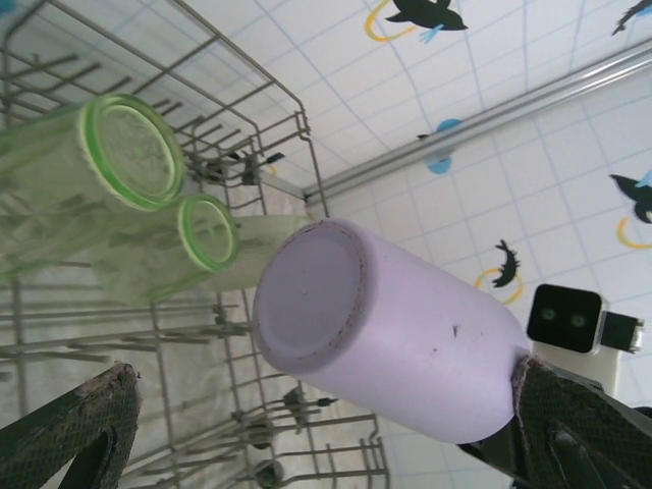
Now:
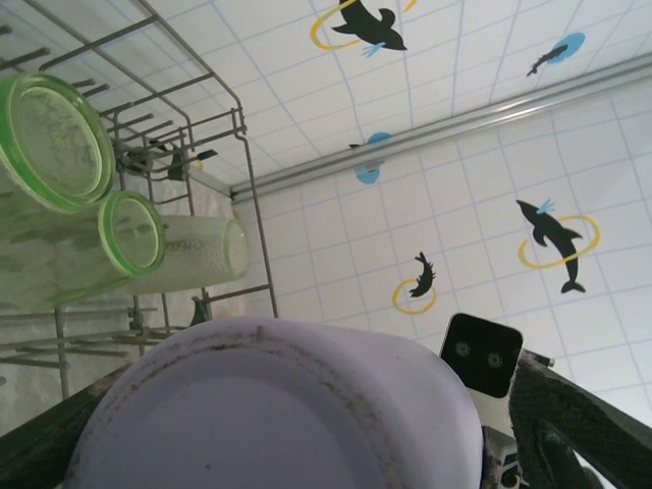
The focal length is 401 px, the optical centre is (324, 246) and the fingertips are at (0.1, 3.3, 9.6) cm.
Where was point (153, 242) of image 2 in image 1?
[227, 240]
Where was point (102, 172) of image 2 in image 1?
[174, 174]
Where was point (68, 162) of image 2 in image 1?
[146, 168]
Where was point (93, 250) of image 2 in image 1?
[175, 248]
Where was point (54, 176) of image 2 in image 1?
[135, 180]
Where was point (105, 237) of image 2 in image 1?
[184, 236]
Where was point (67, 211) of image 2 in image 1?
[147, 209]
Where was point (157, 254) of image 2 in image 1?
[231, 250]
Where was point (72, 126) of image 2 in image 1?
[148, 137]
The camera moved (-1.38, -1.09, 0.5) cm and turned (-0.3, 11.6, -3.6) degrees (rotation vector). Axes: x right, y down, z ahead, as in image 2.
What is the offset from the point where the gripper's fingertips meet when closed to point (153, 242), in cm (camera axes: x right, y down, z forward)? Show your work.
Match in image 1: (227, 240)
Lens distortion: small, but the parallax is too slight for a reliable depth
Depth ≈ 30.5 cm
Right of the camera = (x - centre x) × depth / focal length = (153 - 324) × 30.5 / 401 = -13.0 cm
Down from the camera = (y - centre y) × depth / focal length = (242 - 246) × 30.5 / 401 = -0.3 cm
Offset = (right, down, depth) - fingertips = (-13.0, -0.3, 30.5) - (0.1, 3.3, 9.6) = (-13.1, -3.6, 20.9) cm
Would the fingertips close on that exact spot? no
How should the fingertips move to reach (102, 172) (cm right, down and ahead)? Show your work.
Match in image 1: (174, 174)
Lens distortion: small, but the parallax is too slight for a reliable depth
Depth ≈ 19.8 cm
Right of the camera = (x - centre x) × depth / focal length = (102 - 324) × 19.8 / 401 = -11.0 cm
Down from the camera = (y - centre y) × depth / focal length = (172 - 246) × 19.8 / 401 = -3.7 cm
Offset = (right, down, depth) - fingertips = (-11.0, -3.7, 19.8) - (0.1, 3.3, 9.6) = (-11.1, -7.0, 10.2) cm
Would the fingertips close on that exact spot? no
